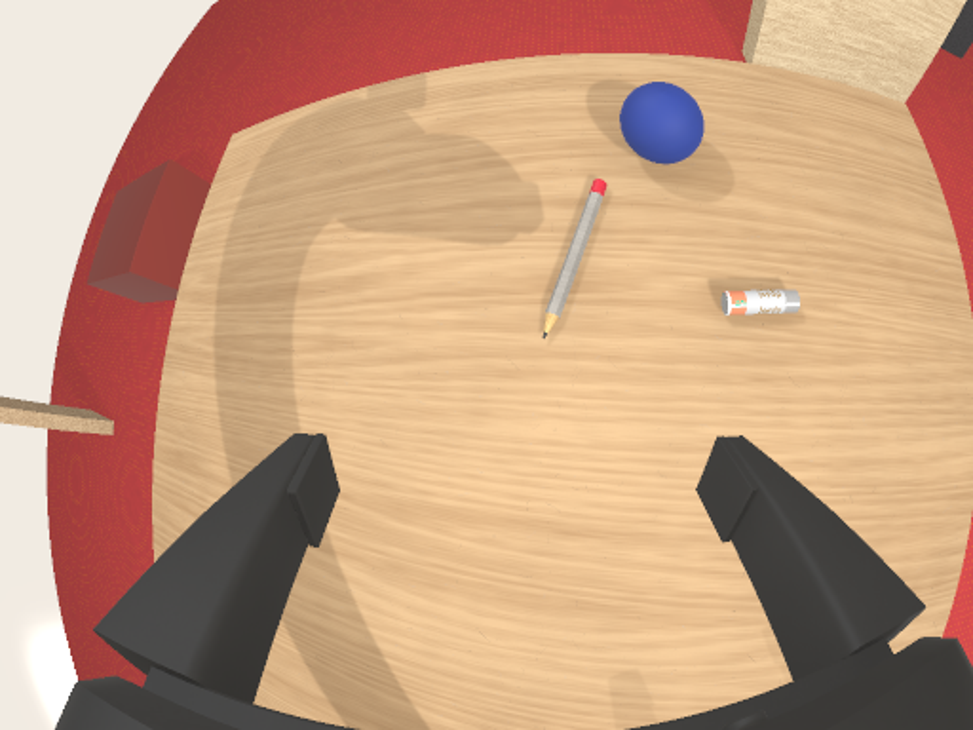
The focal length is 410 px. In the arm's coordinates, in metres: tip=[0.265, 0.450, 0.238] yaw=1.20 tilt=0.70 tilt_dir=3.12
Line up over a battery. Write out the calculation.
Battery: pixel (761, 301)
Spot straight below the gripper: (572, 448)
Offset right in the picture ≈ 0.117 m
Offset up in the picture ≈ 0.081 m
Picture right, in the arm's axes = (cos(yaw), sin(yaw)) = (cos(1.20), sin(1.20)) = (0.362, 0.932)
Picture up, in the arm's axes = (-sin(yaw), cos(yaw)) = (-0.932, 0.362)
Move = offset right * picture right + offset up * picture up = 0.117 * (0.362, 0.932) + 0.081 * (-0.932, 0.362) = (-0.033, 0.138) m
Target = tip + move = (0.265, 0.450) + (-0.033, 0.138) = (0.232, 0.588) m
Length of the move = sqrt((-0.033)^2 + 0.138^2) = 0.142 m
Lined up before moving (within 0.02 m)? 0.142 >= 0.02, so no
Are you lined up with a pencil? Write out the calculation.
Pencil: pixel (574, 255)
Spot straight below the gripper: (572, 448)
Offset right in the picture ≈ 0.004 m
Offset up in the picture ≈ 0.115 m
Picture right, in the arm's axes = (cos(yaw), sin(yaw)) = (cos(1.20), sin(1.20)) = (0.362, 0.932)
Picture up, in the arm's axes = (-sin(yaw), cos(yaw)) = (-0.932, 0.362)
Move = offset right * picture right + offset up * picture up = 0.004 * (0.362, 0.932) + 0.115 * (-0.932, 0.362) = (-0.106, 0.045) m
Target = tip + move = (0.265, 0.450) + (-0.106, 0.045) = (0.159, 0.495) m
Length of the move = sqrt((-0.106)^2 + 0.045^2) = 0.115 m
Lined up (within 0.02 m)? 0.115 >= 0.02, so no
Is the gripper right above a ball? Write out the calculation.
Ball: pixel (662, 122)
Spot straight below the gripper: (572, 448)
Offset right in the picture ≈ 0.067 m
Offset up in the picture ≈ 0.184 m
Picture right, in the arm's axes = (cos(yaw), sin(yaw)) = (cos(1.20), sin(1.20)) = (0.362, 0.932)
Picture up, in the arm's axes = (-sin(yaw), cos(yaw)) = (-0.932, 0.362)
Move = offset right * picture right + offset up * picture up = 0.067 * (0.362, 0.932) + 0.184 * (-0.932, 0.362) = (-0.147, 0.129) m
Target = tip + move = (0.265, 0.450) + (-0.147, 0.129) = (0.118, 0.579) m
Length of the move = sqrt((-0.147)^2 + 0.129^2) = 0.196 m
Lined up (within 0.02 m)? 0.196 >= 0.02, so no
